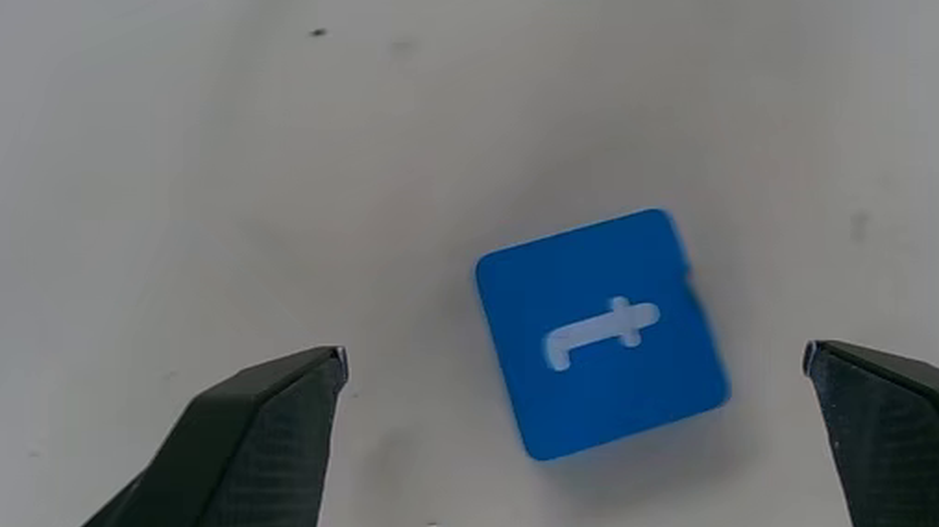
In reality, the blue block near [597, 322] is 1.2 in wide.
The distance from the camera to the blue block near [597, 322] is 4.3 in.
